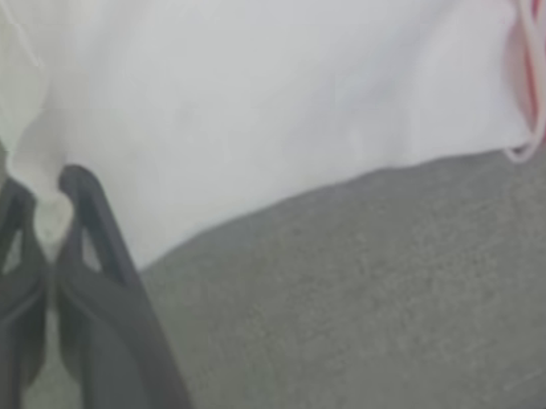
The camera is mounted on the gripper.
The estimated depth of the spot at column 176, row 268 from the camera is 0.14 meters.
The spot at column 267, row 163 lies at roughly 0.14 meters from the camera.
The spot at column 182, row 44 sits 0.13 meters from the camera.
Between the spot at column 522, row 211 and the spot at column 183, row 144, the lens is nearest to the spot at column 183, row 144.
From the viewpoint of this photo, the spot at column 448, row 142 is 0.15 meters away.
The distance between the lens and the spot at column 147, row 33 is 0.13 meters.
